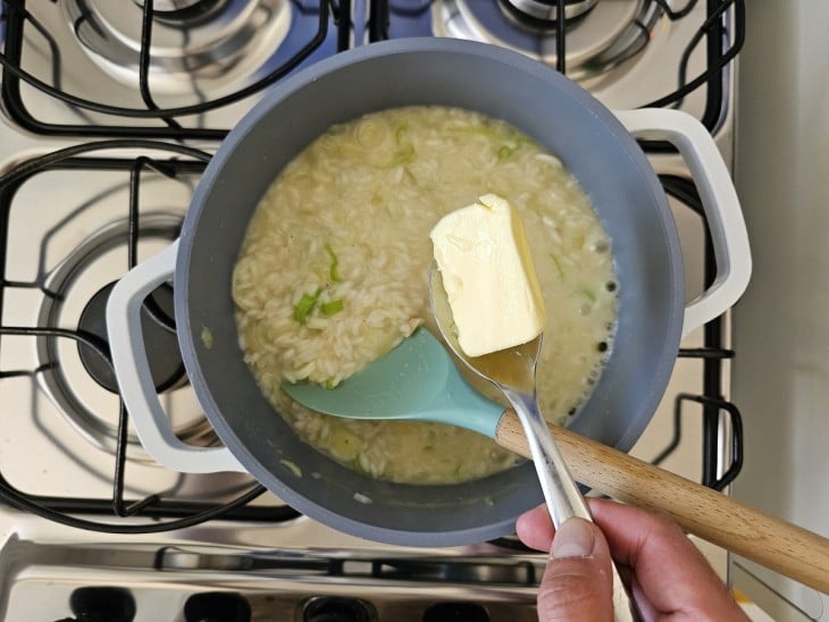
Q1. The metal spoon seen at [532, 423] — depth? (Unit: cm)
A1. The camera is 45.8 cm from the metal spoon seen at [532, 423].

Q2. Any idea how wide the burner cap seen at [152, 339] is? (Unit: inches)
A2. I'd say 2.3 in.

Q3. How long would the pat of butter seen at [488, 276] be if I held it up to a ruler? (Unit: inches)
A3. Roughly 2.5 in at its longest.

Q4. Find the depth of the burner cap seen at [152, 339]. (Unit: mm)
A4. Maybe 535 mm.

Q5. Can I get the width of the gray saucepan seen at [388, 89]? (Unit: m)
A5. Something like 0.232 m.

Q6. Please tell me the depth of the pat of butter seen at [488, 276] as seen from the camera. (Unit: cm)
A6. I'd estimate 46.8 cm.

